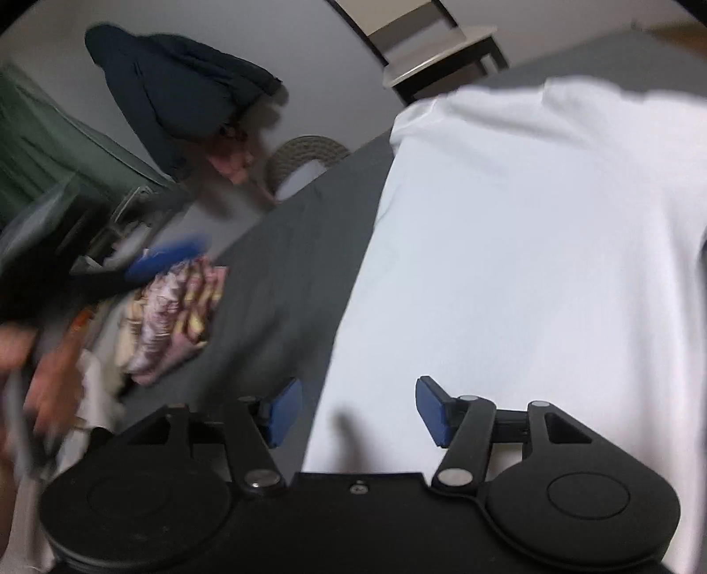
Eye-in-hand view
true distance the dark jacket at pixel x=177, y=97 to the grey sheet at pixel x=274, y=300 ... 108 cm.
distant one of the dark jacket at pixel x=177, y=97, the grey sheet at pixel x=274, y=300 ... The dark jacket.
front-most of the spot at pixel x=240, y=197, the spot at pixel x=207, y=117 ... The spot at pixel x=207, y=117.
